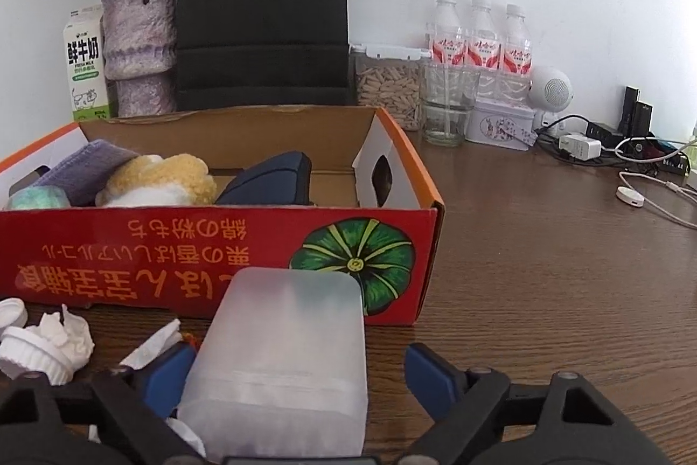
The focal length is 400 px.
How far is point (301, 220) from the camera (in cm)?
17.6
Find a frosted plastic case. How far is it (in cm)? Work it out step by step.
Pixel: (286, 349)
Endpoints: (193, 364), (365, 360)
Size in pixels = √((365 − 193)² + (364 − 360)²) = 172 px
Physical size ≈ 5.5 cm
Distance = focal length × physical size / size in pixels = 400 × 5.5 / 172 = 12.8 cm
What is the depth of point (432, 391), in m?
0.108
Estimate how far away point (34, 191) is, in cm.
21.9
